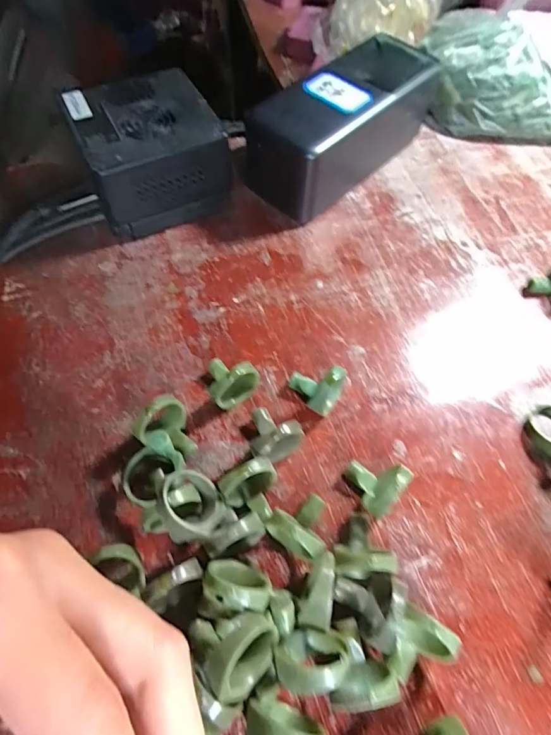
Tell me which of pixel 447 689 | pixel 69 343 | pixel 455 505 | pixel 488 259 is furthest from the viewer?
pixel 488 259

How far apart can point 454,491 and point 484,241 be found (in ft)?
0.52

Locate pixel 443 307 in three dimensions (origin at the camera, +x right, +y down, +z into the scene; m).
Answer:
(0.094, -0.034, 0.234)

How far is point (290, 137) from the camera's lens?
0.744 feet

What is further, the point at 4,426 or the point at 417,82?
the point at 417,82

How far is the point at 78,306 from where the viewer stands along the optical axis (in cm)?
23.0

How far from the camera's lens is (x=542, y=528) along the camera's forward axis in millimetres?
181

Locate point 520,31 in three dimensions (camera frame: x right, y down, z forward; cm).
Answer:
(16.6, -22.8, 28.4)

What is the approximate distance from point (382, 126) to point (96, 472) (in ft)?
0.82

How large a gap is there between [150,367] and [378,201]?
0.18 metres

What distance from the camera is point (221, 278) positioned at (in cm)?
24.2

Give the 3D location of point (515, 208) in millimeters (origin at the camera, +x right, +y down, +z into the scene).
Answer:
(156, -103, 270)

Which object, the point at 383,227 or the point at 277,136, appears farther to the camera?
the point at 383,227

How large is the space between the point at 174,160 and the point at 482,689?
0.888ft

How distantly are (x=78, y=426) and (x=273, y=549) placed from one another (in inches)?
4.22

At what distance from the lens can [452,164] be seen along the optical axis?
0.29 m

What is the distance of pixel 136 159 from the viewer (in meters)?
0.21

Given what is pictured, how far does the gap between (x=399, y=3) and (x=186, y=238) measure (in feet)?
0.75

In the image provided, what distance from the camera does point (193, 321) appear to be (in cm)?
22.7

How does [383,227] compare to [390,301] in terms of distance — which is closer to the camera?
[390,301]

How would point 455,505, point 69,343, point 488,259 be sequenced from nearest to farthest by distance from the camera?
point 455,505 < point 69,343 < point 488,259

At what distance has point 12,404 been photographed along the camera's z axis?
0.20 meters

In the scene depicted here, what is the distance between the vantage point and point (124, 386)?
20.9 centimetres
